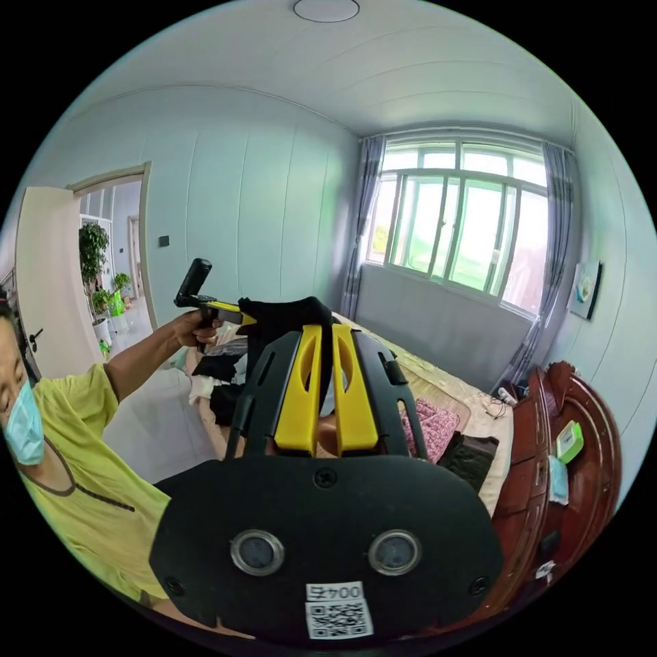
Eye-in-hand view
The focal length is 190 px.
Input: How far does the camera sit from the surface at x=350, y=161, in feet?
Output: It's roughly 6.9 feet from the lens.
Input: Estimate the camera's range to the surface at x=476, y=301. [feet]
Output: Around 5.5 feet.
Input: For this image, determine the depth of the surface at x=354, y=250. [feet]
Output: The surface at x=354, y=250 sits about 8.8 feet away.
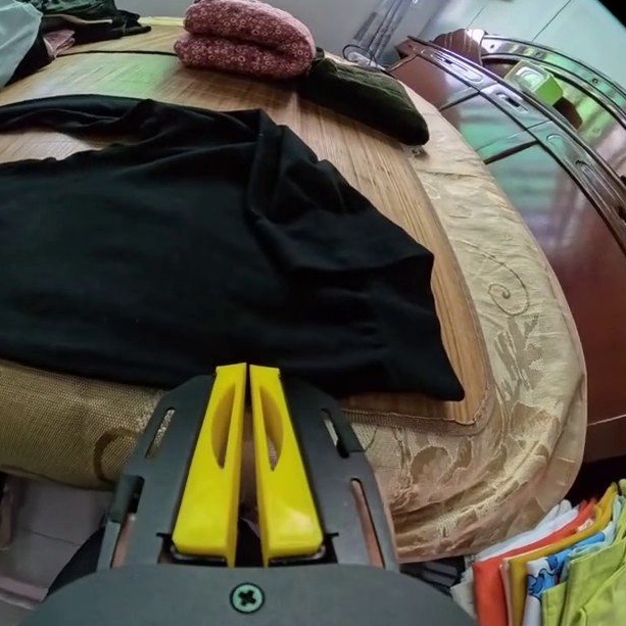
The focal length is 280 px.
Input: How far does the camera sit from the surface at x=254, y=159, in feet?
Output: It's roughly 0.9 feet from the lens.
Input: Estimate the camera's range to the surface at x=46, y=236. [feet]
Output: Around 0.5 feet.
Input: For this image, determine the depth of the surface at x=110, y=153. [feet]
Output: The surface at x=110, y=153 sits about 0.7 feet away.
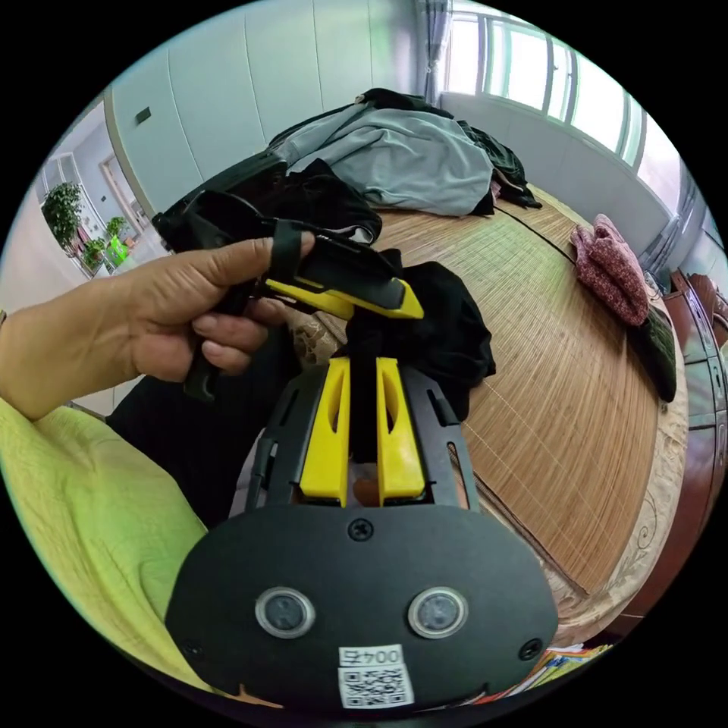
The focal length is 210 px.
Input: How far does the camera sit from the surface at x=478, y=217, in feet?
Output: It's roughly 1.6 feet from the lens.
Input: Estimate the camera's range to the surface at x=341, y=333. [feet]
Output: Around 1.0 feet.
Input: For this image, determine the depth of the surface at x=509, y=396. [feet]
Output: The surface at x=509, y=396 sits about 0.8 feet away.
